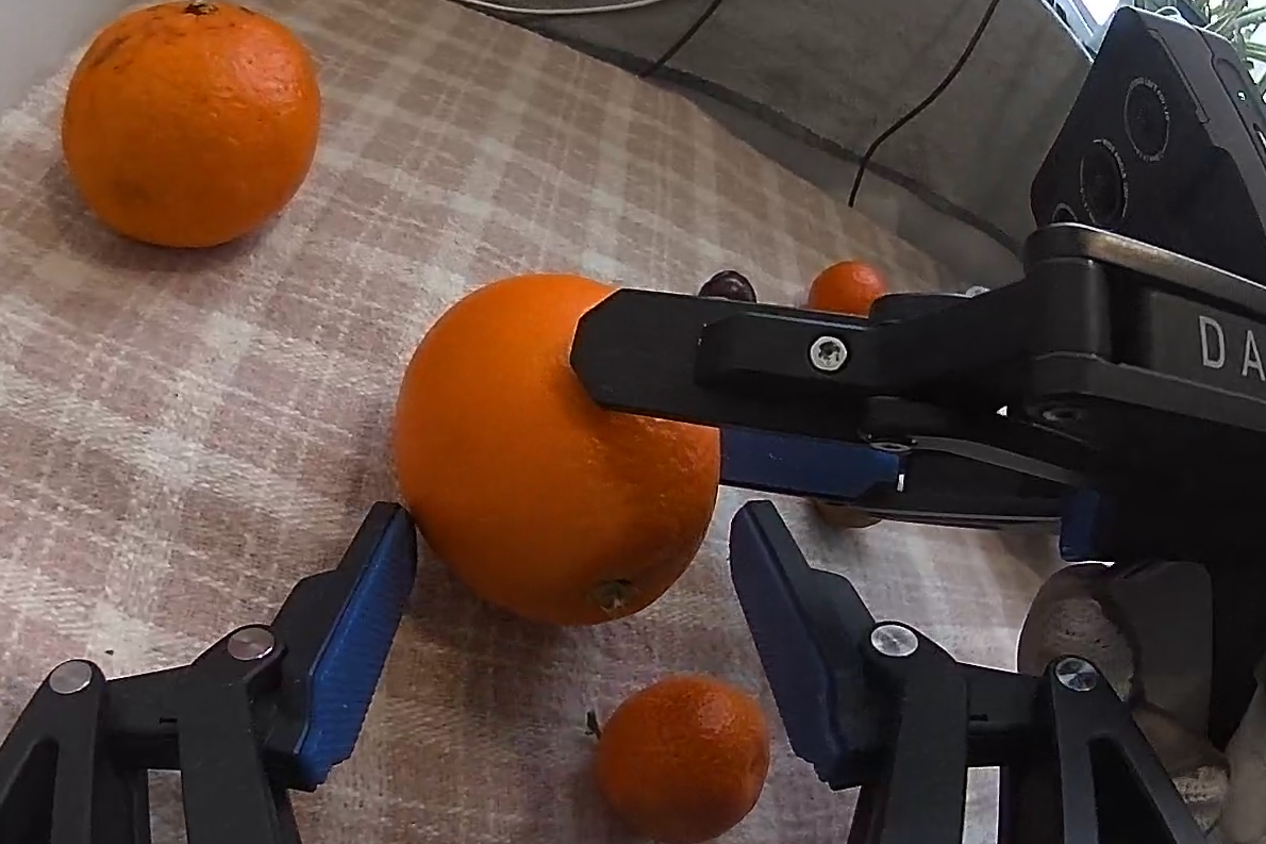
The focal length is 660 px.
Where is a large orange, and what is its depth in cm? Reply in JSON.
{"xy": [568, 509], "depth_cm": 10.0}
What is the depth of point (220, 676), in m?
0.065
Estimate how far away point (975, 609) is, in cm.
21.1
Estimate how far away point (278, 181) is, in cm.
14.8
